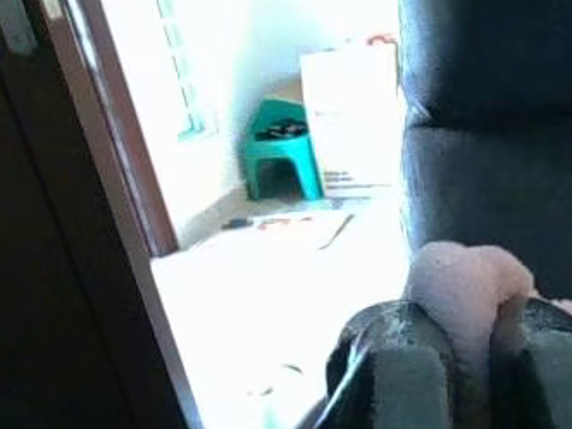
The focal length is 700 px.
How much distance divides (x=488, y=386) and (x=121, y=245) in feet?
3.425

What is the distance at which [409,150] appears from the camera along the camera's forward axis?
675 mm

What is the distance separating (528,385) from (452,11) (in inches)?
23.16

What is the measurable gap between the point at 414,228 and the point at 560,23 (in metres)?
0.223

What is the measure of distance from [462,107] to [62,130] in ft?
2.101

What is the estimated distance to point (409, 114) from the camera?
26.92 inches

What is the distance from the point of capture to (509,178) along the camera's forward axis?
1.930 feet

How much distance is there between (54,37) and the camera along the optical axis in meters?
0.995

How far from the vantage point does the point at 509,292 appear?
3.47 inches

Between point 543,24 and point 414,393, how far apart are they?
1.846 ft

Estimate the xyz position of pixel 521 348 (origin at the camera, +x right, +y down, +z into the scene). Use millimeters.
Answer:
(25, 14, 71)

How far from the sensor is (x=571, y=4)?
54.7 centimetres

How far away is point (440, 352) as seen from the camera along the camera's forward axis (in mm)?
73

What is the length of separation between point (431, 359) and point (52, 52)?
1.013m

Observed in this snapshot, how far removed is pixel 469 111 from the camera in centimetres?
62.1

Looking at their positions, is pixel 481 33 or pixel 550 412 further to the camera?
pixel 481 33

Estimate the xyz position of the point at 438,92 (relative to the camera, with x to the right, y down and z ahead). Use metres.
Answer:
(0.140, -0.111, 0.637)

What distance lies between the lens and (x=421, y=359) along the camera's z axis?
0.228ft

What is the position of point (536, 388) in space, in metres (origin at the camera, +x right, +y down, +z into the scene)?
(0.025, 0.017, 0.064)
